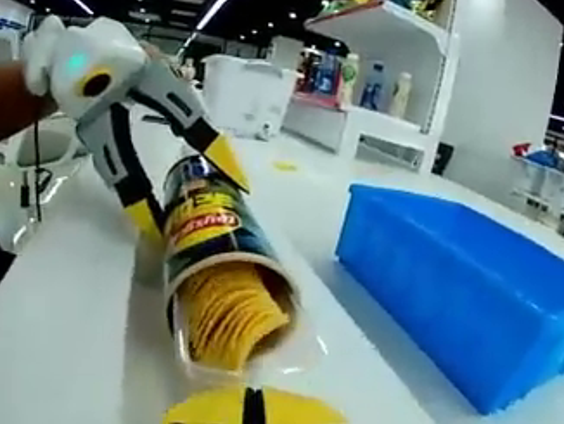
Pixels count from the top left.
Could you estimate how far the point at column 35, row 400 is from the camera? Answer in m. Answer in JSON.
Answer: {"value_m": 0.119}
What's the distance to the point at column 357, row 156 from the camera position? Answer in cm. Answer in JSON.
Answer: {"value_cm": 127.3}
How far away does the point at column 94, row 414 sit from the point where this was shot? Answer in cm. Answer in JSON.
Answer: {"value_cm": 12.6}
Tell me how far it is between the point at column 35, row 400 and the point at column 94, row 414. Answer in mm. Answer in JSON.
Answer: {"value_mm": 29}
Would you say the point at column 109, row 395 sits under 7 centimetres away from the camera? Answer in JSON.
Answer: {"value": false}
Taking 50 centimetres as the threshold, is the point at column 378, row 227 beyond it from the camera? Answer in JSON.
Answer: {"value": false}
